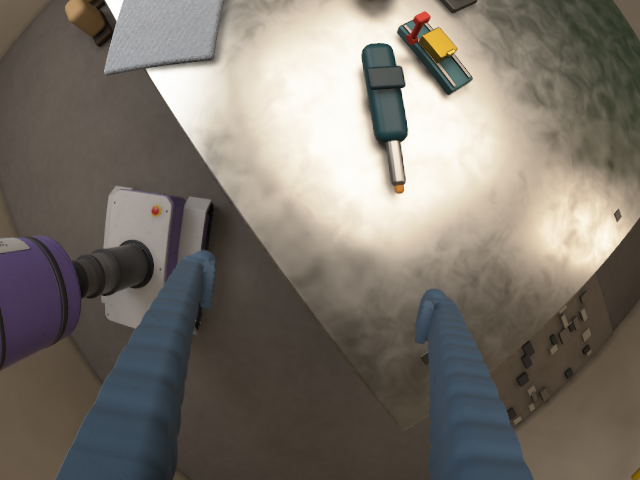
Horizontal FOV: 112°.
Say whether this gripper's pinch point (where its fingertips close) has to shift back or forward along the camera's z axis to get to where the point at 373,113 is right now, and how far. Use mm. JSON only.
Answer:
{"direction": "forward", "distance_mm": 198}

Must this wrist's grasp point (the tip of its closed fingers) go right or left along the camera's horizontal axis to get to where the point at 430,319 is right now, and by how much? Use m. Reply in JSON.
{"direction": "right", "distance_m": 0.094}

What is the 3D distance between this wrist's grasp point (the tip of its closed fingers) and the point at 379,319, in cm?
30.3

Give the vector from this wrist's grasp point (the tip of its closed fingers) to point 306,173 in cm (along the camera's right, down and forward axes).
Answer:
(-2.0, -16.5, 25.0)

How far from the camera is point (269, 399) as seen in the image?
1.439 m

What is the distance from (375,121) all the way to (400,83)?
75 millimetres

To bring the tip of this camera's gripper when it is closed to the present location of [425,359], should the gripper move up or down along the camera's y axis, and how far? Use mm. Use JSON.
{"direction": "down", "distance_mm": 174}

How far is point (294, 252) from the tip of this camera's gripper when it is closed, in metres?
0.265

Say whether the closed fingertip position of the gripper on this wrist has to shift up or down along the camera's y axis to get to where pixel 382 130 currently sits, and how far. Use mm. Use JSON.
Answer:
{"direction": "up", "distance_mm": 224}

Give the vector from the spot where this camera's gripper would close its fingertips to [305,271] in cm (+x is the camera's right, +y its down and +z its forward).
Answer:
(-2.2, 0.3, 26.3)

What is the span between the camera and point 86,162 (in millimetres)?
1363

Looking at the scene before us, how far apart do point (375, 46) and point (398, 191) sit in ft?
0.816

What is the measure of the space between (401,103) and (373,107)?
4.6 cm

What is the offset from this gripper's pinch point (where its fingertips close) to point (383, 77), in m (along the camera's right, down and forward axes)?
(0.103, -0.308, 0.166)

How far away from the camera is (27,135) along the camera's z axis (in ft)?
4.434

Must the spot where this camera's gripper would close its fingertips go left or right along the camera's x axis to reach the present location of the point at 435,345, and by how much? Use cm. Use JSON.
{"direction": "right", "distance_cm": 7.5}

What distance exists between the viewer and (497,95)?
1.745 ft

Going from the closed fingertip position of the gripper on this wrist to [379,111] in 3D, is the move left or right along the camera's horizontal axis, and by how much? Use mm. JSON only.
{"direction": "right", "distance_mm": 97}

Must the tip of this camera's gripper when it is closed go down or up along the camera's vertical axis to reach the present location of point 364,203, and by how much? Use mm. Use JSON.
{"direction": "up", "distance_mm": 114}

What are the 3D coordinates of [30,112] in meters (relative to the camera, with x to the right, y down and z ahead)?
(-1.785, -0.786, 1.340)
